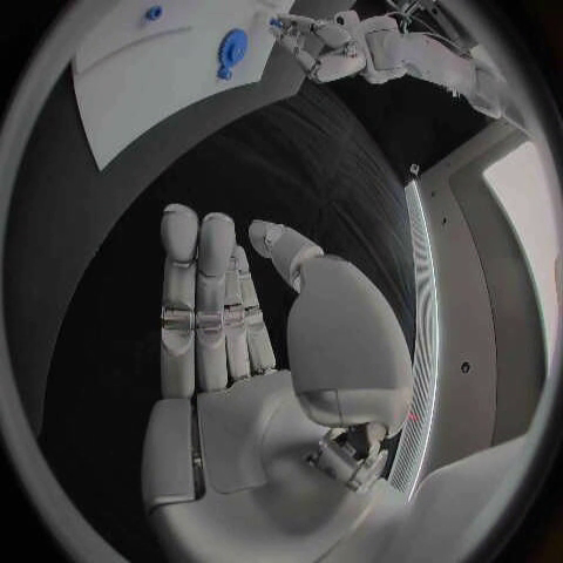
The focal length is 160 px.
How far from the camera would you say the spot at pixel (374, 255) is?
1077 mm
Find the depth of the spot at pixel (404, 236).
1552 mm
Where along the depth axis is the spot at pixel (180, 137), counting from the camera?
213 mm
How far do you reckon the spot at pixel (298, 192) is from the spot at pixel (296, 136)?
443 mm
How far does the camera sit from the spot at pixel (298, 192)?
807 mm
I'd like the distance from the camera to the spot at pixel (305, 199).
822 mm
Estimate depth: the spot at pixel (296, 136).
925 mm
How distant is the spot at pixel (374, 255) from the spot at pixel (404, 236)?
994 mm
